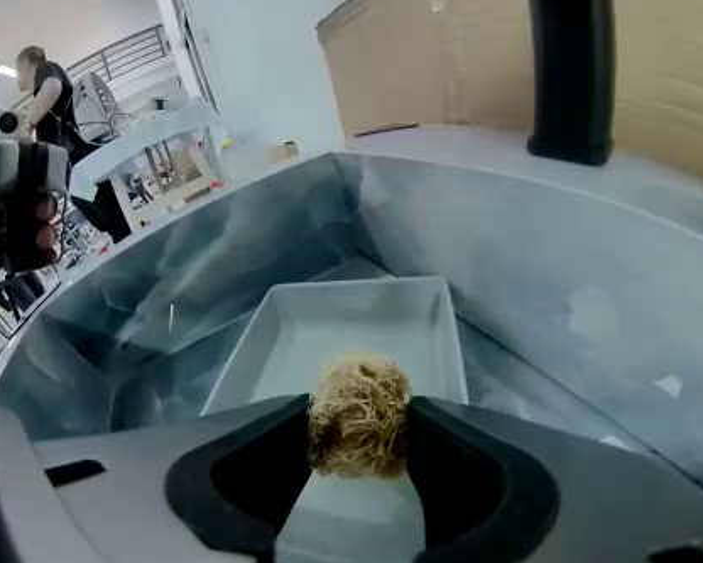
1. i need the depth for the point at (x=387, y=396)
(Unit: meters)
0.089 m
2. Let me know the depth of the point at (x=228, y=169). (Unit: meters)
0.891 m
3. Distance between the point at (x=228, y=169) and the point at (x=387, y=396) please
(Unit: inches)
41.3 in
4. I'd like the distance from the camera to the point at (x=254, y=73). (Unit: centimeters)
74.8 cm
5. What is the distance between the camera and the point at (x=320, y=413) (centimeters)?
8.7 cm
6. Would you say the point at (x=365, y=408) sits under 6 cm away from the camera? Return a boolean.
false
